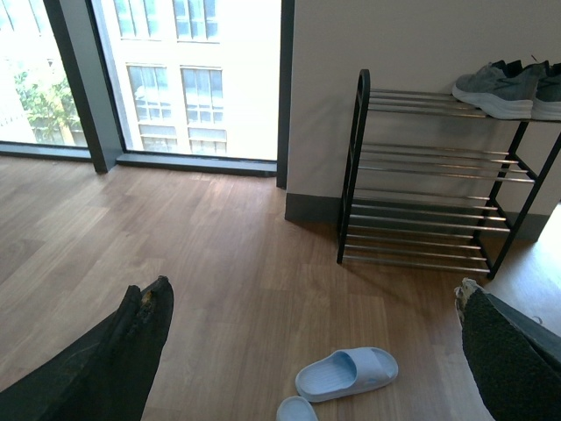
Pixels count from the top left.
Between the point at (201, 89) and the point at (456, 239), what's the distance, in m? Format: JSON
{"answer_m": 1.21}

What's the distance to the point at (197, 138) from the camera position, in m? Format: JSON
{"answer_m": 1.69}

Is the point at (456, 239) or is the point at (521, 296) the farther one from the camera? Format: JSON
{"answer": "point at (456, 239)"}

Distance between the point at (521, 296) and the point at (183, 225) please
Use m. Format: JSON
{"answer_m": 1.04}

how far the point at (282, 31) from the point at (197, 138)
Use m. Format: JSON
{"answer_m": 0.71}

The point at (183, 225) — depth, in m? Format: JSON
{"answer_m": 1.21}

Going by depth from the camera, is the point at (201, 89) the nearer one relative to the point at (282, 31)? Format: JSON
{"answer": false}

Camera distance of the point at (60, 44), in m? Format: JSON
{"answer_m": 1.31}

